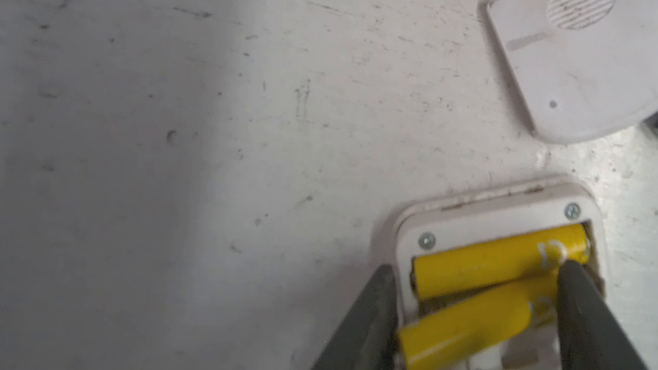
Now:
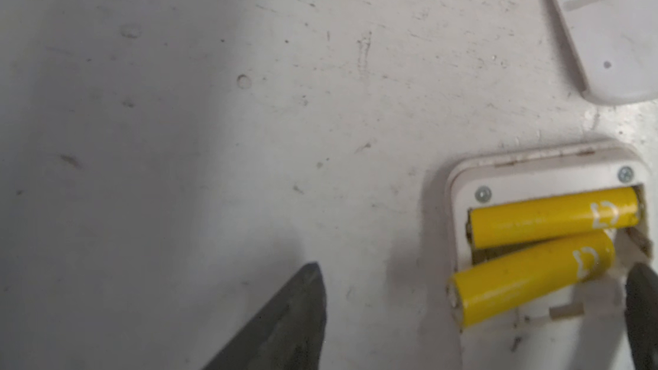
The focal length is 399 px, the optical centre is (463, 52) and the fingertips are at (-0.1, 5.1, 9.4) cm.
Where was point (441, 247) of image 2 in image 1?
[389, 301]
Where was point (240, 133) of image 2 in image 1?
[171, 192]
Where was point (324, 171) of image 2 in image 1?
[263, 228]
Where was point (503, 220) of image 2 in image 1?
[449, 266]
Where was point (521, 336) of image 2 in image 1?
out of view
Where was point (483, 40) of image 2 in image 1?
[428, 82]
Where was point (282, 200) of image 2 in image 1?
[218, 261]
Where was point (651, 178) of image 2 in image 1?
[599, 214]
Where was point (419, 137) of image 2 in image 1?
[363, 186]
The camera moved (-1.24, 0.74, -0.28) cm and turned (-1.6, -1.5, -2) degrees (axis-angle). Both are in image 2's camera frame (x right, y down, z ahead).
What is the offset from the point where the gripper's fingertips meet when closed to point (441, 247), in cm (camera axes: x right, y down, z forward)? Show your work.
Same point in image 1: (389, 301)
Lens distortion: small
With the camera's turn undone = (389, 301) rotated by (1.6, 1.5, 2) degrees = (393, 282)
Shift in x = 393 - 441 = -48 px
Pixels from centre = 393 - 463 = -70 px
Depth = (focal length * move right - pixels from centre * move ahead) / shift = (399 * (-1.24) - (-70) * (-0.28)) / (-48) = (-494.76 - 19.6) / (-48) = -514.36 / (-48) = 10.7 cm
Right of the camera ~ -0.6 cm
Down from the camera ~ 4.9 cm
Offset = (right, down, depth) - fingertips = (-0.6, 4.9, 10.7) - (-0.1, 5.1, 9.4) = (-0.5, -0.2, 1.3) cm
Would closing now pinch that exact spot? maybe
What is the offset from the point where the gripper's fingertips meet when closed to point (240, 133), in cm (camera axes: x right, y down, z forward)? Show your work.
Same point in image 1: (171, 192)
Lens distortion: small
With the camera's turn undone = (171, 192) rotated by (1.6, 1.5, 2) degrees = (185, 167)
Shift in x = 185 - 240 = -55 px
Pixels from centre = 185 - 463 = -278 px
Depth = (focal length * move right - pixels from centre * move ahead) / shift = (399 * (-1.24) - (-278) * (-0.28)) / (-55) = (-494.76 - 77.84) / (-55) = -572.6 / (-55) = 10.4 cm
Right of the camera = (x - centre x) * depth / focal length = (240 - 463) * 10.4 / 399 = -5.8 cm
Down from the camera = (y - centre y) * depth / focal length = (133 - 52) * 10.4 / 399 = 2.1 cm
Offset = (right, down, depth) - fingertips = (-5.8, 2.1, 10.4) - (-0.1, 5.1, 9.4) = (-5.7, -3.0, 1.0) cm
Would closing now pinch that exact spot? no
